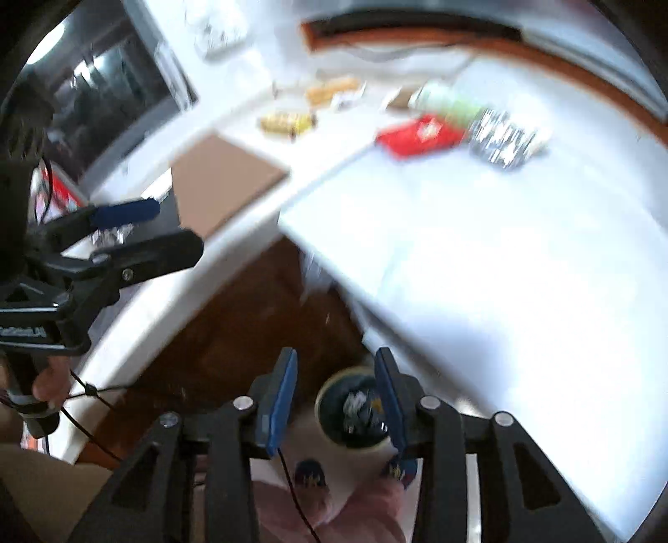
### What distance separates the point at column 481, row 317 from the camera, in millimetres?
approximately 166 mm

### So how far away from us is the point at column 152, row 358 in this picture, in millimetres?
approximately 267 mm

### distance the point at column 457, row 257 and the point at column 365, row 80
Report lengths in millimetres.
approximately 561 mm

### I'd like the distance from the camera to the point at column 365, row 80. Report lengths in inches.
approximately 18.8 in

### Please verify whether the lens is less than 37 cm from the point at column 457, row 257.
yes

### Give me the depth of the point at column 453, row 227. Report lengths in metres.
approximately 0.211 m

